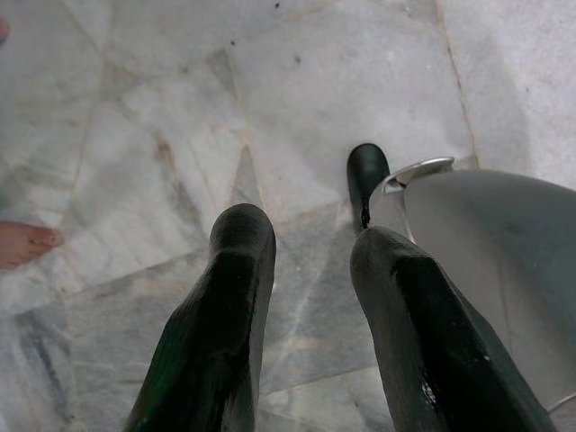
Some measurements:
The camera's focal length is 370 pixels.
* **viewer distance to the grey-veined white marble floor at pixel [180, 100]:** 24.3 inches.
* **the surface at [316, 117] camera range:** 23.6 inches.
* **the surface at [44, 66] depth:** 24.5 inches.
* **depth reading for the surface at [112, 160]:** 25.7 inches.
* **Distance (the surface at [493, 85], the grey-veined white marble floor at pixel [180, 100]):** 20.0 inches.
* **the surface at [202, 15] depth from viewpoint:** 23.1 inches.
